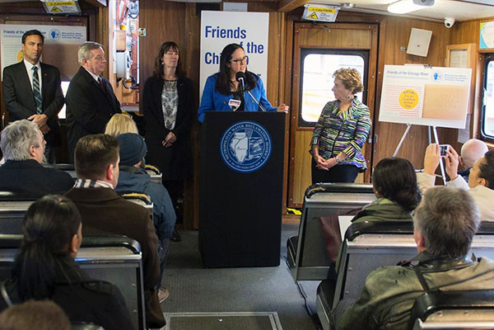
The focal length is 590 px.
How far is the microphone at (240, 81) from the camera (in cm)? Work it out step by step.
Edge pixels: (239, 71), (242, 92)
Real size across the view ≈ 18.0 cm
Size in pixels = sqrt((242 - 239)^2 + (92 - 71)^2) = 21 px
Distance = focal length * real size / size in pixels = 590 * 18.0 / 21 = 505.7 cm
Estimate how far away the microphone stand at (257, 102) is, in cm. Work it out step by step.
Edge pixels: (247, 90), (264, 111)
Real size across the view ≈ 23.1 cm
Size in pixels = sqrt((264 - 247)^2 + (111 - 90)^2) = 27 px
Distance = focal length * real size / size in pixels = 590 * 23.1 / 27 = 504.8 cm
